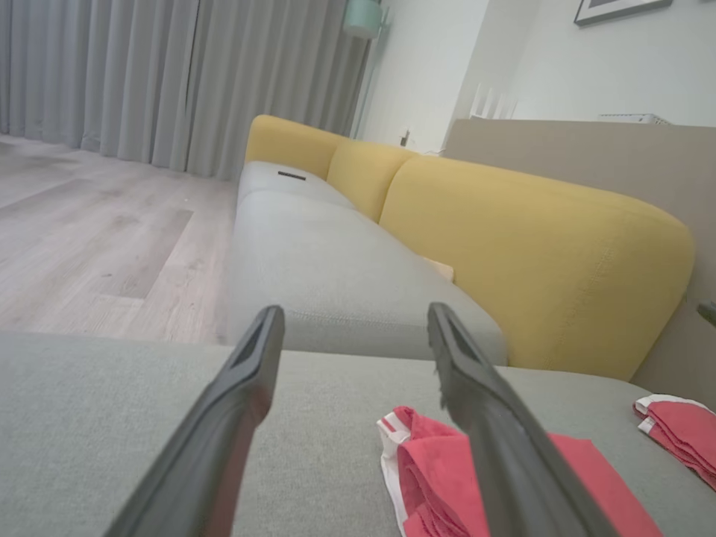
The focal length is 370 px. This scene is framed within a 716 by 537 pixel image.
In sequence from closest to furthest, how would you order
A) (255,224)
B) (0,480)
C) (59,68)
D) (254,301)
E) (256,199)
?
(0,480) → (254,301) → (255,224) → (256,199) → (59,68)

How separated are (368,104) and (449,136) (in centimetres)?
160.5

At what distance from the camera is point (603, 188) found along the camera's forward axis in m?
1.048

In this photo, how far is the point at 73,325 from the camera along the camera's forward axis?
917 mm

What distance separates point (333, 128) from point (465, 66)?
202.1cm

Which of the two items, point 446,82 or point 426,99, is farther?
point 426,99

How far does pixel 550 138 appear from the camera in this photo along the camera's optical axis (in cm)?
127.3

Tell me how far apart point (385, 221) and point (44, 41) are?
10.726ft

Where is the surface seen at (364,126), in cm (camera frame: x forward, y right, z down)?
(330.1, 5.5, -126.7)

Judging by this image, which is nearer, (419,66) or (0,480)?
(0,480)

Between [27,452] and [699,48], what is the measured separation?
5.809 feet

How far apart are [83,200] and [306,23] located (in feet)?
8.328

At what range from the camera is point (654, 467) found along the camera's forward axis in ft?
1.257

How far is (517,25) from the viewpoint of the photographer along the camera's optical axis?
1.840 meters

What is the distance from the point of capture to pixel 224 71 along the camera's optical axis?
128.05 inches

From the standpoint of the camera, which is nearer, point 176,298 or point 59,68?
point 176,298

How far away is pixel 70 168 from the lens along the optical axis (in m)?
2.437

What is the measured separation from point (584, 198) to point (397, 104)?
2.130 metres

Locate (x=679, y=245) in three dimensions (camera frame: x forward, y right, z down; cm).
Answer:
(73.7, 66.1, -4.7)

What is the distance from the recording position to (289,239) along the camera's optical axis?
90.1 centimetres

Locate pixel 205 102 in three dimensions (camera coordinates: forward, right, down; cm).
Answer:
(328.9, -137.3, -149.5)

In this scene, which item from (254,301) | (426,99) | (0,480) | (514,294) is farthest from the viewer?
(426,99)

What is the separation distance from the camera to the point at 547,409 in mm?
441
